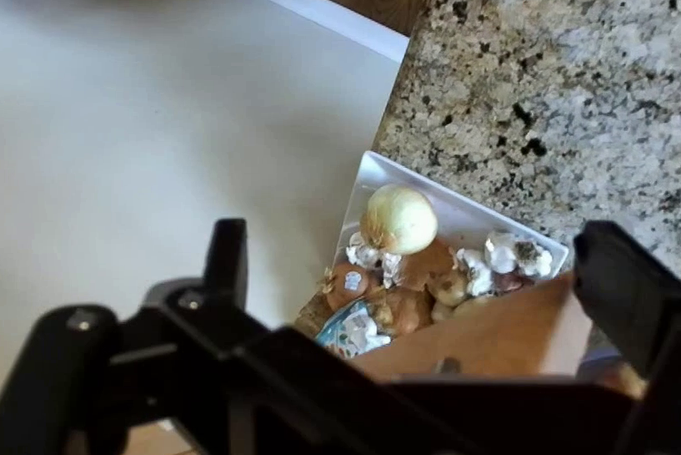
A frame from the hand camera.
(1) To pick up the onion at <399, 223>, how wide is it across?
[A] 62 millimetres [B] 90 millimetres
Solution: B
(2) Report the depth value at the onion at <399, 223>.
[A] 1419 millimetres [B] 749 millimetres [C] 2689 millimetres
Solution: B
